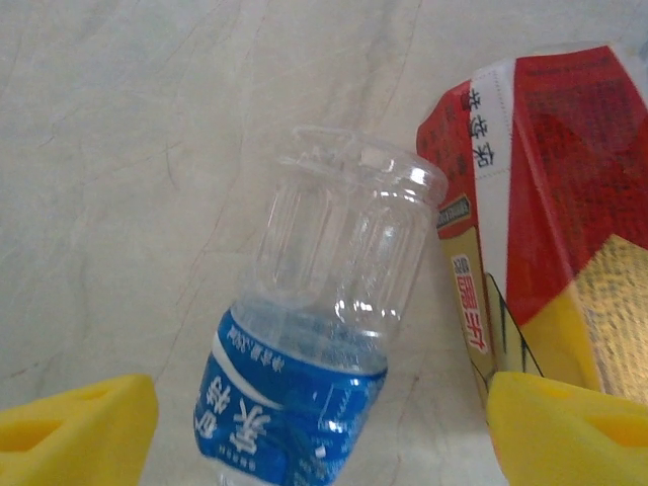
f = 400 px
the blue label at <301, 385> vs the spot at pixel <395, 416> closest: blue label at <301, 385>
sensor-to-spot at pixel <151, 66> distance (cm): 20.6
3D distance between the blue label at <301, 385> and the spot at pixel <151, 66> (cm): 18.0
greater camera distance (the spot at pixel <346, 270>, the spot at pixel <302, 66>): spot at pixel <302, 66>
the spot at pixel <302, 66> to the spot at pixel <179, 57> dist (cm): 6.5
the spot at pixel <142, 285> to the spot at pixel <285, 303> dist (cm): 10.6
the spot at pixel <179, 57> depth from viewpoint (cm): 20.4
